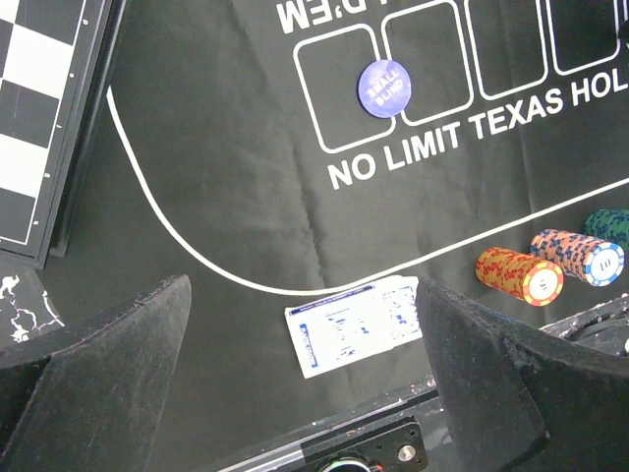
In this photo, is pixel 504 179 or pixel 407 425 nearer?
pixel 504 179

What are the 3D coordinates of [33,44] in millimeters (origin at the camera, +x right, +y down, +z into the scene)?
(-180, -128, 250)

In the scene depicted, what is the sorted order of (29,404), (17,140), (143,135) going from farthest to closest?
(143,135) → (17,140) → (29,404)

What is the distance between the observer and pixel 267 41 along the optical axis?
0.309 metres

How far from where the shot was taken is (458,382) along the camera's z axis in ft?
0.362

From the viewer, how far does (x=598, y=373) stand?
0.199 feet

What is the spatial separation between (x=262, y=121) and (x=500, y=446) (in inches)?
11.41

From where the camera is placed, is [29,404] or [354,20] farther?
[354,20]

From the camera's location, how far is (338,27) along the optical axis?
0.316 meters

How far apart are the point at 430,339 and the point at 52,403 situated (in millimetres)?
112

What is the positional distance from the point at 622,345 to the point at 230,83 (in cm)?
53.2

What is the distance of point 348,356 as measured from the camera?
367mm

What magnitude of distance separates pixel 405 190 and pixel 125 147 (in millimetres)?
245

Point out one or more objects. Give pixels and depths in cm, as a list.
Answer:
- blue disc (383, 87): 33.1 cm
- chessboard (38, 119): 26.1 cm
- card deck (354, 323): 36.1 cm

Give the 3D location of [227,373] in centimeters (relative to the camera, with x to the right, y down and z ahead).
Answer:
(-7.7, 12.9, 37.0)

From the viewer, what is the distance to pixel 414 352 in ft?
1.321

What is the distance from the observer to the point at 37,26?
0.814 feet

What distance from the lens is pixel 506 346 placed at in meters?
0.084
